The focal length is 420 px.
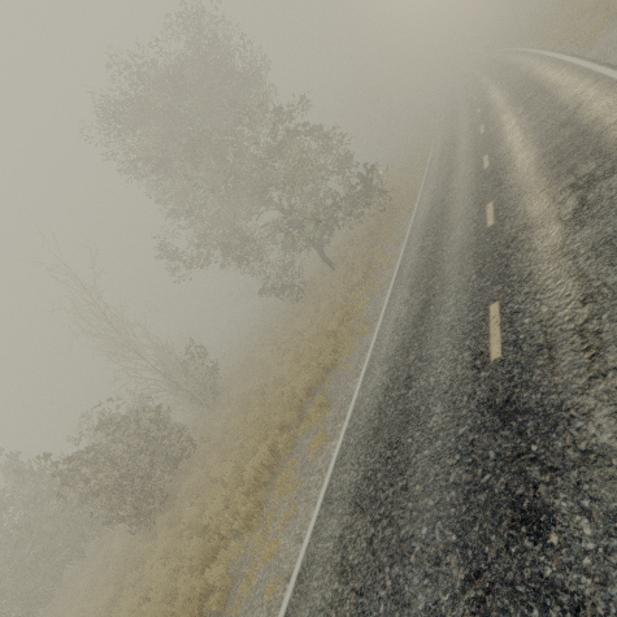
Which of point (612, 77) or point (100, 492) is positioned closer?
point (612, 77)

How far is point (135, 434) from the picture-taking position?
16322 millimetres

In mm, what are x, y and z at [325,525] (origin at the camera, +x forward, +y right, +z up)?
(6344, 269, -3455)

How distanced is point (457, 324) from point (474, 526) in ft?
13.5

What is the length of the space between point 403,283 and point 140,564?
1169 centimetres

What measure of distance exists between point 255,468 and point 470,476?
703cm

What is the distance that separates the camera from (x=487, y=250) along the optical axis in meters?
8.90

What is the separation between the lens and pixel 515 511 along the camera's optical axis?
3851mm

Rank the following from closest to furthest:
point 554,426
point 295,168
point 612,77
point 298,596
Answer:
point 554,426 → point 298,596 → point 612,77 → point 295,168

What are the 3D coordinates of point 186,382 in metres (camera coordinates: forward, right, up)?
(23.59, -6.97, -4.31)

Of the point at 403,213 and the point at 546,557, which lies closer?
the point at 546,557

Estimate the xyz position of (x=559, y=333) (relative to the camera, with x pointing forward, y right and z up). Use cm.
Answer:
(524, 320, -33)

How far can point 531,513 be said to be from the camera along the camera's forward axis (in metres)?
3.70

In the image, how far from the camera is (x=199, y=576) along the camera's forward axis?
834 centimetres

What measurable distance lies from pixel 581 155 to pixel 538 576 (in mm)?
8557

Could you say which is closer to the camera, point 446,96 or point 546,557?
point 546,557

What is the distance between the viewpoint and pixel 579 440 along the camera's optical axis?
3883mm

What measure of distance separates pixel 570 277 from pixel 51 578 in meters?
24.7

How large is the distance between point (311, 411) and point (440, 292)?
174 inches

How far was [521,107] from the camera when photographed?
53.0 feet

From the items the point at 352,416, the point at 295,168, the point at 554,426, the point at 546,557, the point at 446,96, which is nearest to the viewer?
the point at 546,557

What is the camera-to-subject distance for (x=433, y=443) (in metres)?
5.59
